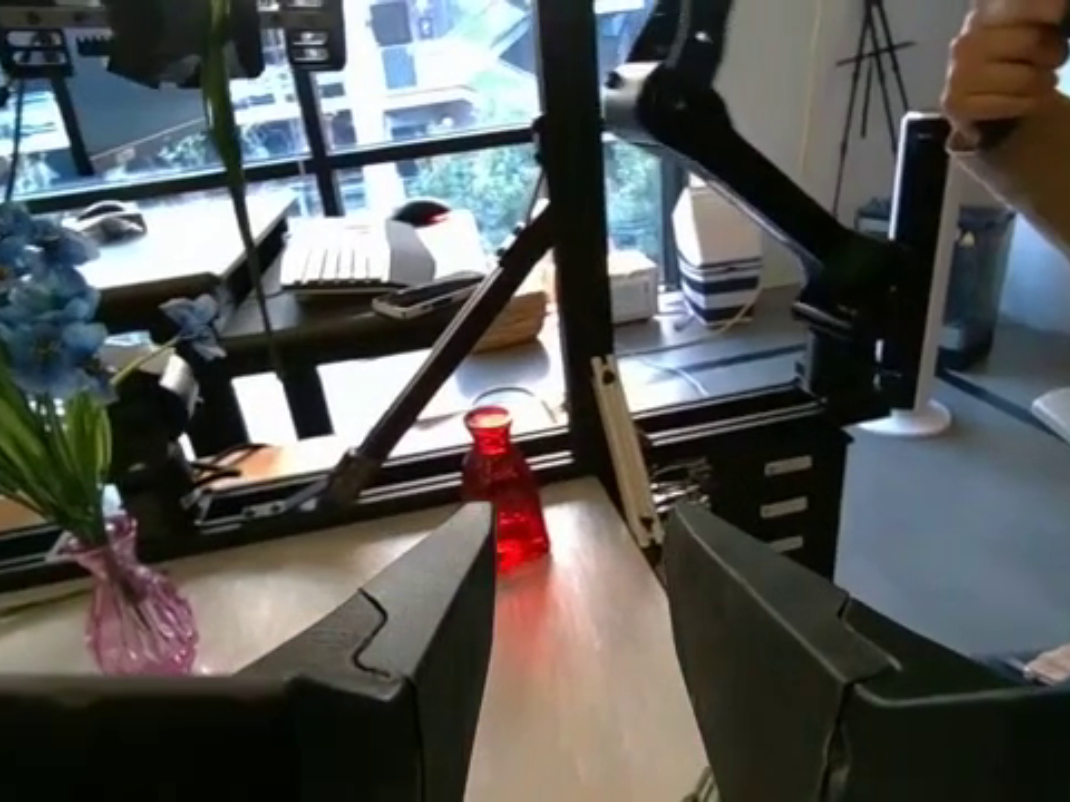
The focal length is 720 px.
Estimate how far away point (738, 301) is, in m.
3.14
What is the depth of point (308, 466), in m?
0.68
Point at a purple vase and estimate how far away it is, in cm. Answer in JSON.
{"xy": [137, 620], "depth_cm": 42.4}
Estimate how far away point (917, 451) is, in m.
2.41
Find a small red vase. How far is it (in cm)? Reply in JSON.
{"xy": [516, 497], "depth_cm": 52.6}
